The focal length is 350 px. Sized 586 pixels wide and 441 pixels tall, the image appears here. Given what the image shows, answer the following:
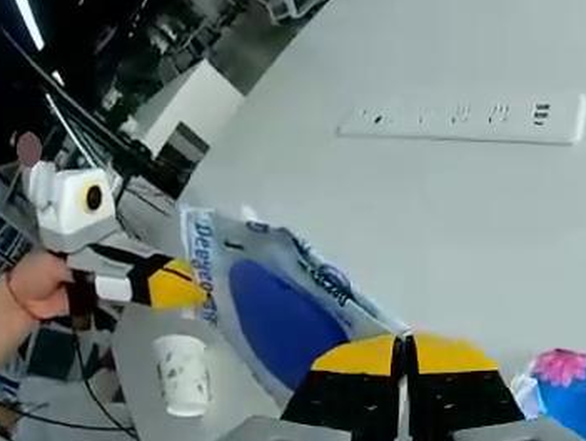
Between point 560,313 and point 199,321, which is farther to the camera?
point 199,321

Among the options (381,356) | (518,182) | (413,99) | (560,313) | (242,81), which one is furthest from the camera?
(242,81)

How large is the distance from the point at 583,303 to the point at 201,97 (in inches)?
86.60

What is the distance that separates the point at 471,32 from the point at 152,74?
530.7 cm

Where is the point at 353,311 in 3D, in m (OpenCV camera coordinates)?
(0.026, 0.042, 0.156)

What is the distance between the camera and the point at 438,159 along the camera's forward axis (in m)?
0.305

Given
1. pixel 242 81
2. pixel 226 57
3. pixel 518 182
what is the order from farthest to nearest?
pixel 226 57 → pixel 242 81 → pixel 518 182

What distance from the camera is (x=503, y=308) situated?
7.86 inches

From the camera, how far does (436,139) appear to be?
1.045 ft

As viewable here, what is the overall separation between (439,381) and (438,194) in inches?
9.47

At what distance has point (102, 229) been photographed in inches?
11.90

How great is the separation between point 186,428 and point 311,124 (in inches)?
18.42

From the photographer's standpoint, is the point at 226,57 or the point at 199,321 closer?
the point at 199,321

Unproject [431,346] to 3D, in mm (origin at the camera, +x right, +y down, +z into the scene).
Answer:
(37, 38, 92)

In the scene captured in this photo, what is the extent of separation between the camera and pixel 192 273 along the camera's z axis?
0.283 meters

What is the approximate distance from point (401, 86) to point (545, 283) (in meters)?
0.311

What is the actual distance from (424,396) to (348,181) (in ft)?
1.082

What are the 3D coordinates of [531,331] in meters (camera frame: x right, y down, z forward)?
(0.143, 0.076, 0.177)

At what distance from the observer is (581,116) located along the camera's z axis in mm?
206

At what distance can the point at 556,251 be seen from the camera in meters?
0.186

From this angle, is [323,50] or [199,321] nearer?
[199,321]

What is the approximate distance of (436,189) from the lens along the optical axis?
0.290 meters

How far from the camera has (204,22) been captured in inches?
184.32
